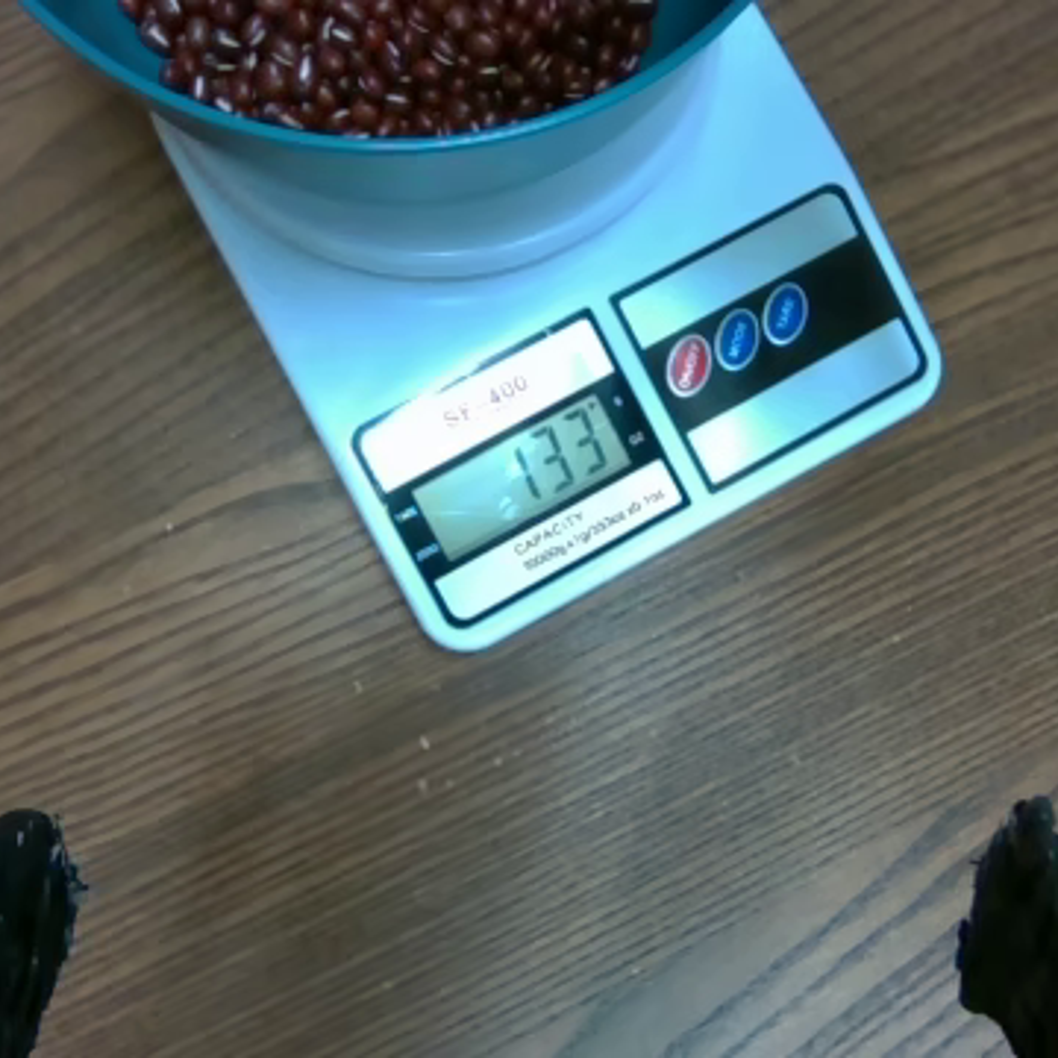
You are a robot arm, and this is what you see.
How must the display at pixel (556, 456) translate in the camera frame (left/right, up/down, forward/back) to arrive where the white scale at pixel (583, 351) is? Right: 0 inches / up: 1 inch / forward: 0 inches.
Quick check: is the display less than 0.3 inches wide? No.
